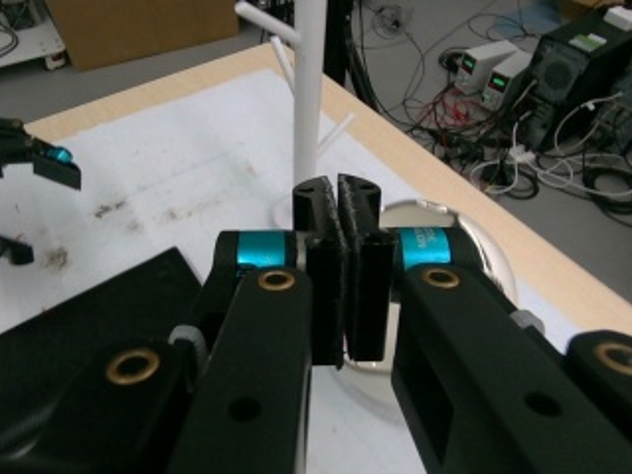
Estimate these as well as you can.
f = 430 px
How far away from the viewer does the spot at (101, 20) sit, in meters? Just the number.
1.6
How far away from the viewer does the spot at (131, 28) sit, in meters? Just the number.
1.7
How far away from the viewer does the spot at (149, 139) sit, in meters? Just the number.
0.5
